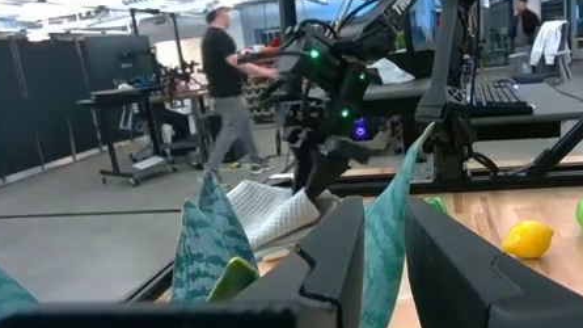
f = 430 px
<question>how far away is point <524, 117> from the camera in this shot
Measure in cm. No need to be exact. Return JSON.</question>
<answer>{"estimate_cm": 87}</answer>
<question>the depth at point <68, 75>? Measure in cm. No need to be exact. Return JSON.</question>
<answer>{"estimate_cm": 456}</answer>
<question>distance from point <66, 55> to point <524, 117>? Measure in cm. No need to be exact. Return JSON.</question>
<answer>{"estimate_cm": 469}</answer>
